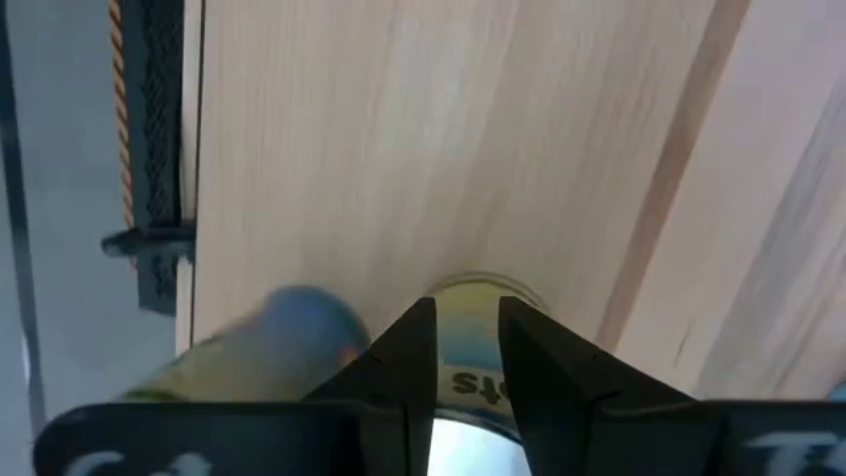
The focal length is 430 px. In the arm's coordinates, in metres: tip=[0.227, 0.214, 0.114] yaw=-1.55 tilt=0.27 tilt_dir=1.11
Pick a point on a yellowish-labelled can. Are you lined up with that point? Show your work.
Yellowish-labelled can: pixel (471, 294)
Where the gripper would land: (496, 244)
Gap right in the picture ≈ -0.008 m
Gap up in the picture ≈ -0.020 m
Picture right, in the arm's axes = (cos(yaw), sin(yaw)) = (cos(-1.55), sin(-1.55)) = (0.021, -1.000)
Picture up, in the arm's axes = (-sin(yaw), cos(yaw)) = (1.000, 0.021)
Move = gap right × picture right + gap up × picture up = -0.008 × (0.021, -1.000) + (-0.020) × (1.000, 0.021) = (-0.020, 0.008) m
Goal = tip + move = (0.227, 0.214) + (-0.020, 0.008) = (0.207, 0.222) m
Length of the move = √((-0.020)² + 0.008²) = 0.022 m
Lined up (within 0.02 m)? 0.022 ≥ 0.02, so no
